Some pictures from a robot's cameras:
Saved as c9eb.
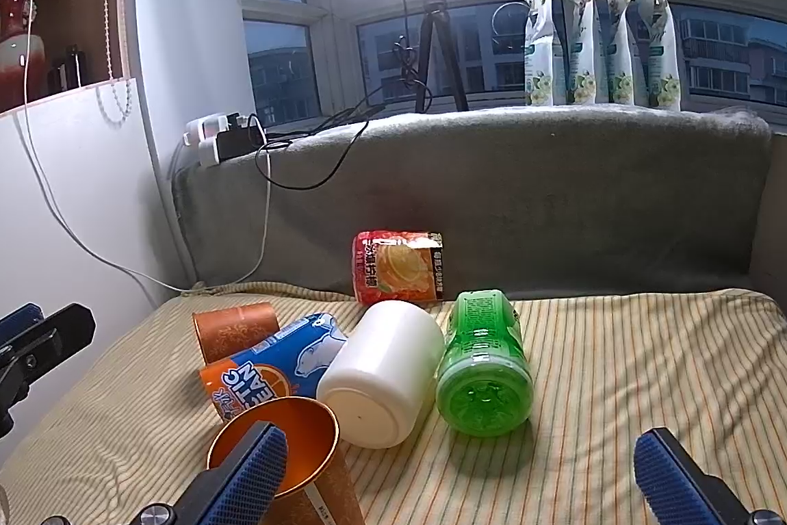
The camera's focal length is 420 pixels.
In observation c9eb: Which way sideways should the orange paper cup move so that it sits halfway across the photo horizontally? Right
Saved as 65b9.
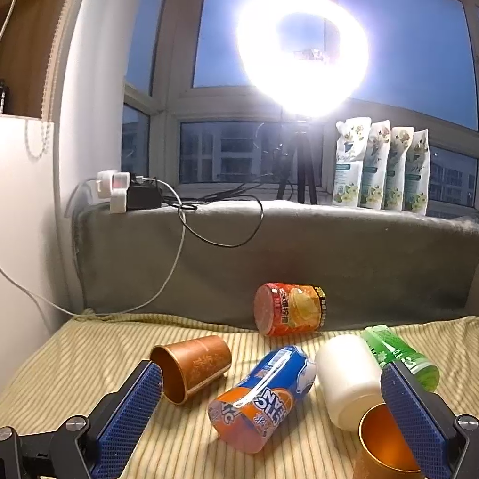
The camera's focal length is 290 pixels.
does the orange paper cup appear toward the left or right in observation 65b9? Right
